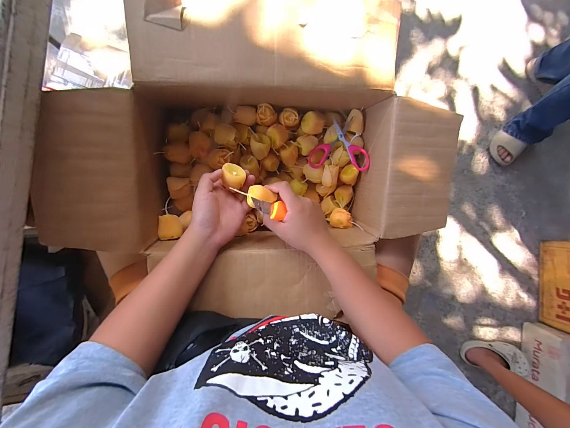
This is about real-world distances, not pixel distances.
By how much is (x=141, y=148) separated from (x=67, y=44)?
75.7 cm

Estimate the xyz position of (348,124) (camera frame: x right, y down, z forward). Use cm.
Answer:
(12.1, -16.8, 47.4)

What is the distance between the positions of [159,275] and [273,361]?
0.180m

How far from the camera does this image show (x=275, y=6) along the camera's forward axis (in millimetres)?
327

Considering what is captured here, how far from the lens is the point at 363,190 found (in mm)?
496

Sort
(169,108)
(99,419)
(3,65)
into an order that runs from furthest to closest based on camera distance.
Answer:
1. (169,108)
2. (3,65)
3. (99,419)

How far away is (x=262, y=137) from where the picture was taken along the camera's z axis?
0.459 metres

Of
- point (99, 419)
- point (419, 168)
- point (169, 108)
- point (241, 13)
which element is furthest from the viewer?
point (169, 108)

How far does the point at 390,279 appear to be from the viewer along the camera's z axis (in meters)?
0.450

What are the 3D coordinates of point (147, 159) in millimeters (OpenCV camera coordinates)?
(-207, -82, 378)

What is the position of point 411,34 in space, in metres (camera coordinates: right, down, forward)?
(0.511, -0.726, 1.017)

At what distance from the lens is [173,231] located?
43.7 cm

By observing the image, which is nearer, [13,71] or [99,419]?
[99,419]

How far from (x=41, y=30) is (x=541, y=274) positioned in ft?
5.305

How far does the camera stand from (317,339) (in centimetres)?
31.2

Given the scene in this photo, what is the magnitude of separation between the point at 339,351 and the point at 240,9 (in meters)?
0.452

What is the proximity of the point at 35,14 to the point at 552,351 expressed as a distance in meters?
1.625

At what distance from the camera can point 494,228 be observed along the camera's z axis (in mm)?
1052

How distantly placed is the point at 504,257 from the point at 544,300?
23.1 cm

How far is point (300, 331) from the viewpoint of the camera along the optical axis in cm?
31.2

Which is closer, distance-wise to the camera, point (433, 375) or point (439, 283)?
point (433, 375)

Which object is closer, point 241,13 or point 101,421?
point 101,421

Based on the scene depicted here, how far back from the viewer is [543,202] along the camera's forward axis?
106.9cm
